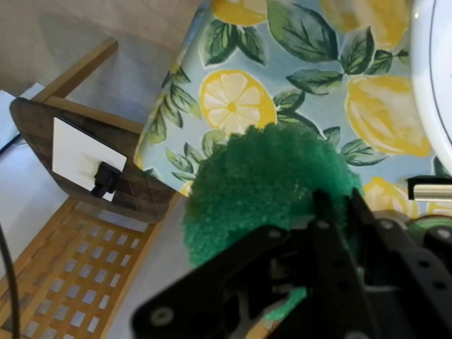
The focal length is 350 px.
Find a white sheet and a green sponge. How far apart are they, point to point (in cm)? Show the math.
White sheet: at (77, 155), depth ≈ 100.4 cm
Green sponge: at (254, 179), depth ≈ 15.2 cm
Offset in the image plane ≈ 56.4 cm
Depth offset = 100.4 - 15.2 = 85.2 cm
Straight-line distance = √(offset in the image plane² + depth offset²) = √(56.4² + 85.2²) = 102.2 cm
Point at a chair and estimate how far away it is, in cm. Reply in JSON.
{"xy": [85, 245], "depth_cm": 116.0}
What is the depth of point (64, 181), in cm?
114.2
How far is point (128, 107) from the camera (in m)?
1.511
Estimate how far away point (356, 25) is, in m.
0.237
